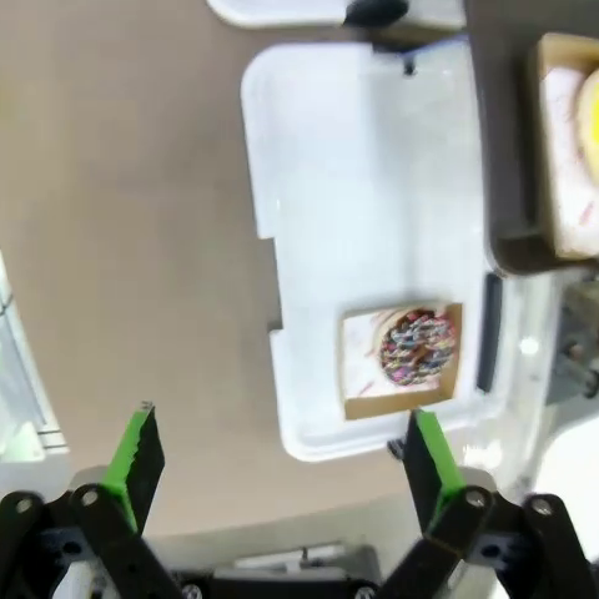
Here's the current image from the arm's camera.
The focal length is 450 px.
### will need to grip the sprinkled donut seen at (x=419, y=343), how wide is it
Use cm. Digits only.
9.0

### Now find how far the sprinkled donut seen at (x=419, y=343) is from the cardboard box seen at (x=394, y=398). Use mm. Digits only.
87

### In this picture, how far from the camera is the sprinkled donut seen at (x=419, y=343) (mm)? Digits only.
462

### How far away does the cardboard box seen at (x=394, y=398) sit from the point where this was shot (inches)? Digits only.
20.2

